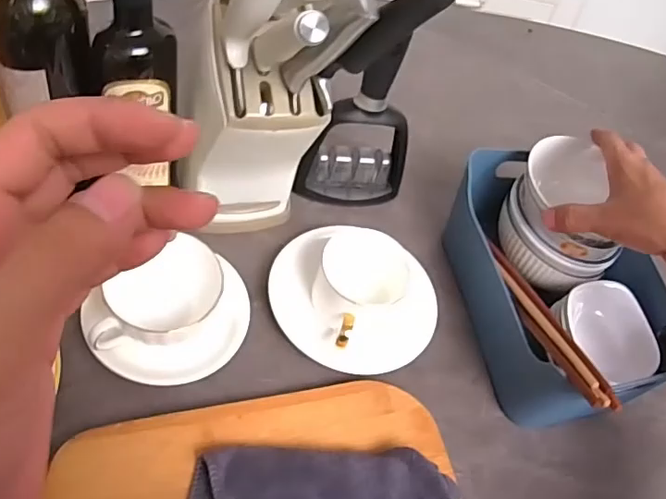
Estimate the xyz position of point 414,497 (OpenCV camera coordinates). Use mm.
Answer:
(58, 163, 352)

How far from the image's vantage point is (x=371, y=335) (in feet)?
1.43

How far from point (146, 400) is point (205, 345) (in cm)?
6.2

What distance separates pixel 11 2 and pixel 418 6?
0.872 feet

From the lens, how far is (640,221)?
1.229 ft

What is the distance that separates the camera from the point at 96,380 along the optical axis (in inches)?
15.51

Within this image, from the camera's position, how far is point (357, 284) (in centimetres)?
44.9

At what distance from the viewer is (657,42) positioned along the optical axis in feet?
5.17

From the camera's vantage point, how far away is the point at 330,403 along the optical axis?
1.367ft

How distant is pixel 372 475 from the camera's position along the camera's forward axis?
36.3 centimetres

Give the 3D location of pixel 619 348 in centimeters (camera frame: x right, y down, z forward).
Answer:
(26.1, 8.2, 46.3)

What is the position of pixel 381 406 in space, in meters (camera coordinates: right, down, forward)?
(0.038, 0.119, 0.424)

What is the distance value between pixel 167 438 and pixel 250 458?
0.205ft

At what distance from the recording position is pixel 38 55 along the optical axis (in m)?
0.35

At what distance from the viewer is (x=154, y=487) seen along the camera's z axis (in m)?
0.35
